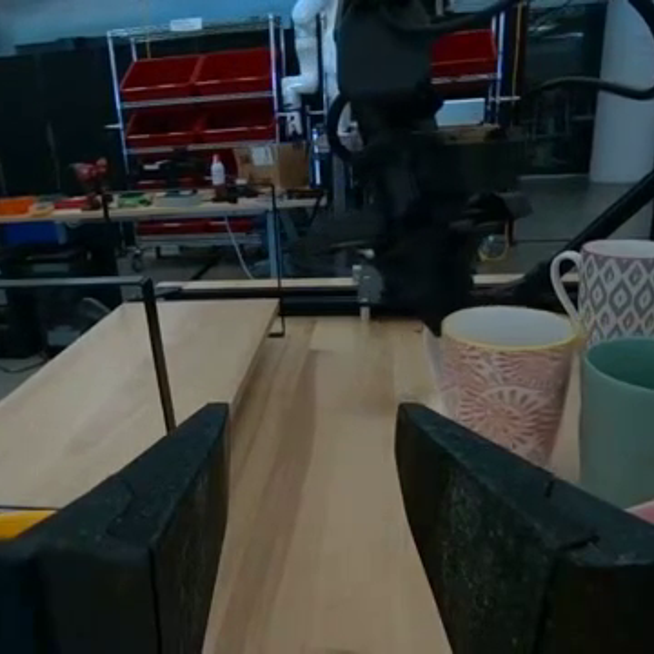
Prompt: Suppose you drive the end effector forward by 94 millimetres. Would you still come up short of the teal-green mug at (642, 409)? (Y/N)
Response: Y.

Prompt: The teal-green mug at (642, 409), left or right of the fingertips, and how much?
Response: I'd say 192 millimetres to the right.

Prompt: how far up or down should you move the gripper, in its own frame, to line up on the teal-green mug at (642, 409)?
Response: Shift 92 millimetres down.

